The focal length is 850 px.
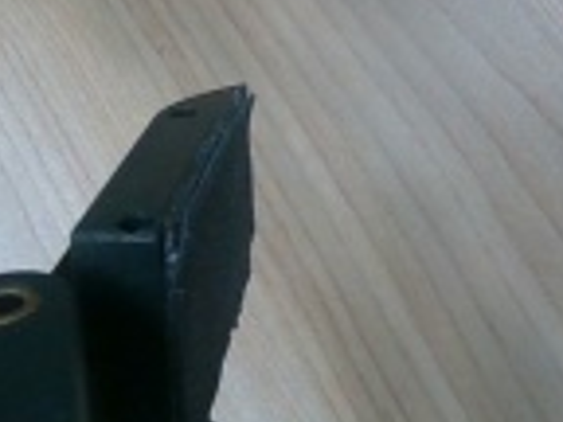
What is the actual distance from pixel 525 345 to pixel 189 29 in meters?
0.111

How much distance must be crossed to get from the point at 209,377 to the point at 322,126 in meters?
0.125

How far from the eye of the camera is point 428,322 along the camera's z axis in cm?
19.4

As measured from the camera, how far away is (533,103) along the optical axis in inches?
7.98

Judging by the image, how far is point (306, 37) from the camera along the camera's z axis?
0.210 metres

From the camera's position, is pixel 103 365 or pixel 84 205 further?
pixel 84 205

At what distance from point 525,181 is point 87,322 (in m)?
0.145

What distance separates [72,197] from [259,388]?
6.2 cm

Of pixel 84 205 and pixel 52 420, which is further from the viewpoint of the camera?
pixel 84 205

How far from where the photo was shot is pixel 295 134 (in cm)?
20.5

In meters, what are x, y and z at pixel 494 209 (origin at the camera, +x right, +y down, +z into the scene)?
(0.051, -0.001, 0.198)

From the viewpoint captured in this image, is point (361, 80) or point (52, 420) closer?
point (52, 420)

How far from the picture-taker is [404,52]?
0.682 ft

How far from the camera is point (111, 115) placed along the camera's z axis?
21.0cm

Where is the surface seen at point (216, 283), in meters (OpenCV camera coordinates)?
(-0.006, 0.007, 0.090)

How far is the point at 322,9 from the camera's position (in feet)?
0.695

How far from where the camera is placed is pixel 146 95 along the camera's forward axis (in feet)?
0.688

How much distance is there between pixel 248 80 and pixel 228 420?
0.259 ft

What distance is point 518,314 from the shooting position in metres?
0.193

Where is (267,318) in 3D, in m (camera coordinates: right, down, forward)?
(-0.002, 0.024, 0.197)

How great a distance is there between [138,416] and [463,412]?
0.412 feet
